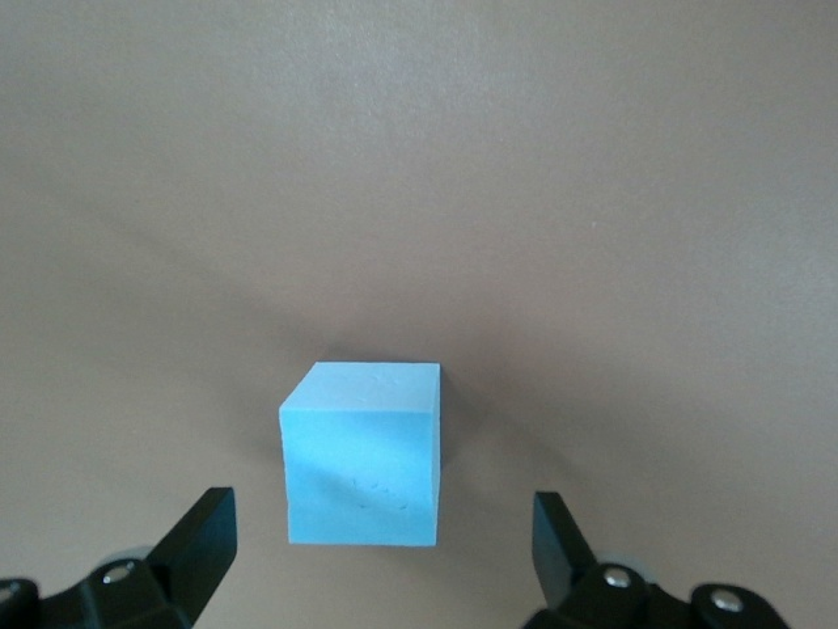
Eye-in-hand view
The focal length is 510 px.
The straight-line distance between the gripper tips and the blue block at (363, 456) is 3.5 cm.
